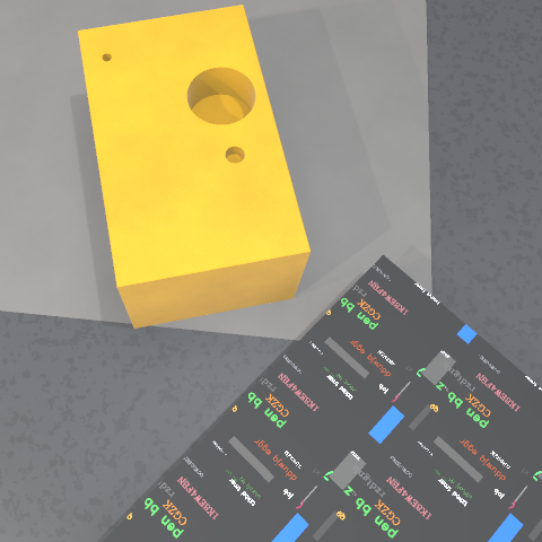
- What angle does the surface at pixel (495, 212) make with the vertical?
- 90°.
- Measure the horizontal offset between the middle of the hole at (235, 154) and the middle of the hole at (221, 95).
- 4 cm.
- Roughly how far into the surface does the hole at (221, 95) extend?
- 3 cm.
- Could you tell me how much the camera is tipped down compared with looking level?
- 68°.
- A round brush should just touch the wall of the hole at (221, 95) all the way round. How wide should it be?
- 4 cm.
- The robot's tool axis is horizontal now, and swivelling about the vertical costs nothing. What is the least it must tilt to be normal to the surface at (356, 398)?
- 90°.
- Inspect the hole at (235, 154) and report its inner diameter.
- 1 cm.
